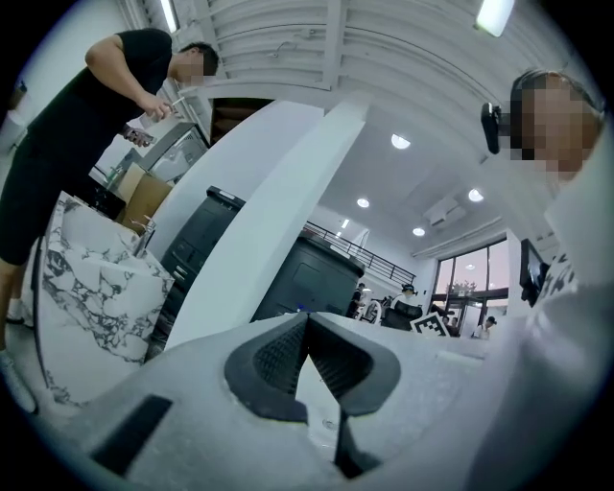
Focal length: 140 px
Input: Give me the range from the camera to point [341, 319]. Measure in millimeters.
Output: 94
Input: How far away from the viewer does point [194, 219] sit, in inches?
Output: 34
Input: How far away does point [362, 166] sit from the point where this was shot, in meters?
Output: 4.59
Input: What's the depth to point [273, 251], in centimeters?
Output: 50
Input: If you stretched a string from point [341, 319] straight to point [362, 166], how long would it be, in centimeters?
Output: 558
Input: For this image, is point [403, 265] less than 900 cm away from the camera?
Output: Yes.
